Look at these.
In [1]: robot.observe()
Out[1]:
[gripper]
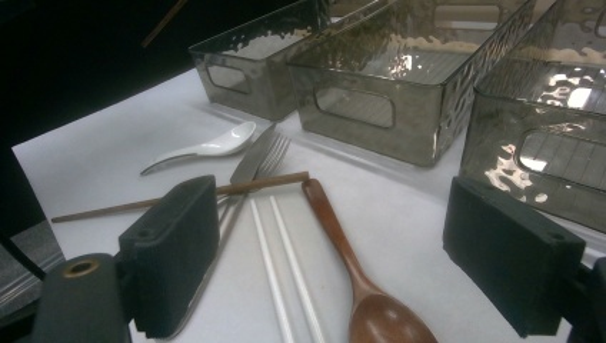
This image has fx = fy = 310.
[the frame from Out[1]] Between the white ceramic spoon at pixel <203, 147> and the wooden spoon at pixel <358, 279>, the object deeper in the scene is the white ceramic spoon.
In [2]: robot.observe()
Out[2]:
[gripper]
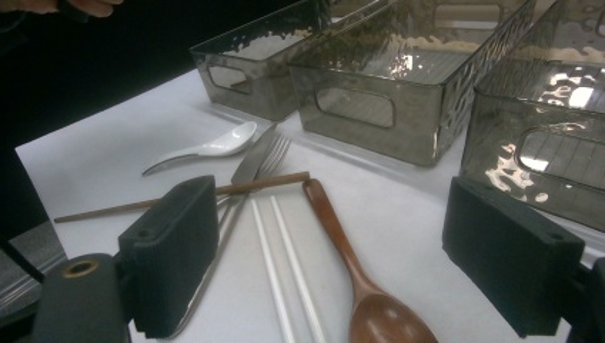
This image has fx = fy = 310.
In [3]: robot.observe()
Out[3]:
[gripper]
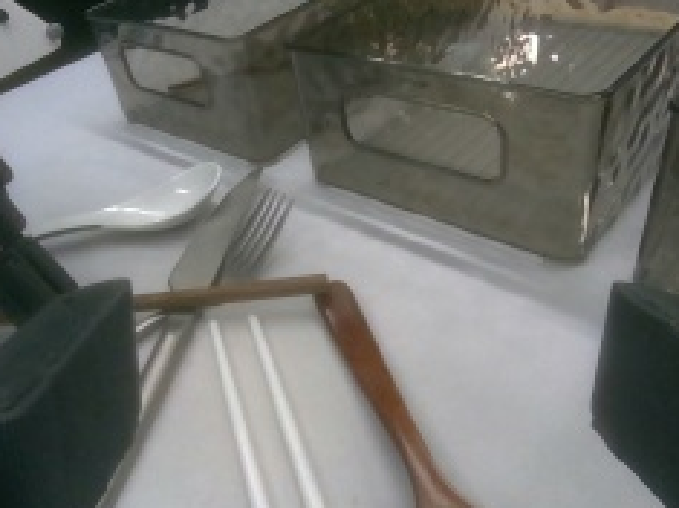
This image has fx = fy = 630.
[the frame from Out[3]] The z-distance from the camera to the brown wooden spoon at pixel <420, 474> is 19 centimeters.
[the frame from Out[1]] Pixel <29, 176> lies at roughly 37 centimeters from the camera.
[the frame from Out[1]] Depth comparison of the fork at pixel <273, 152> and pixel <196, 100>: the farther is pixel <196, 100>.
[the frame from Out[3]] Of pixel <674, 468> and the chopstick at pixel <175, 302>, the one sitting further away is the chopstick at pixel <175, 302>.
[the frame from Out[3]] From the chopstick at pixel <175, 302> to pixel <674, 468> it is 22 centimeters.
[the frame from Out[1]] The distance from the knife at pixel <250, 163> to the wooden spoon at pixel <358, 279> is 16 centimeters.
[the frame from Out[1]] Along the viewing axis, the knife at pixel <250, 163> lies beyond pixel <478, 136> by 9 centimeters.
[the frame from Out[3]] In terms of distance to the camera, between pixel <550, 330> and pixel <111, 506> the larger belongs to pixel <550, 330>.
